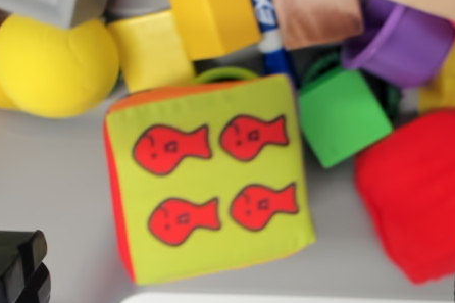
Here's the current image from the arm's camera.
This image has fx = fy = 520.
Which side of the image would the soft fabric cube at (205, 157) move toward on its way to the yellow ball, the left or the right?
Left.
The spot occupied by the yellow ball at (56, 72) is where the small green cube at (344, 119) needs to end up; what move in the camera's left/right, up/down and forward/back directions gets it there? (in inches)
Left 5.7 inches; up 0.9 inches; back 1.4 inches.
With the gripper camera view in mind, would the soft fabric cube at (205, 157) be wider than 7.3 inches? (yes/no)
No.
In the photo, compared with the soft fabric cube at (205, 157), is the yellow ball down or up?
Up.
